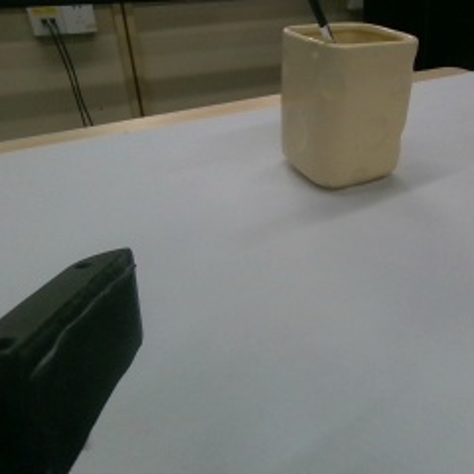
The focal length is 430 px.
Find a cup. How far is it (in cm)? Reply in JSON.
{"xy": [346, 78], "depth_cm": 28.4}
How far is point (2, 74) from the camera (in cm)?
119.0
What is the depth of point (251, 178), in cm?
35.4
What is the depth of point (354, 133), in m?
0.310
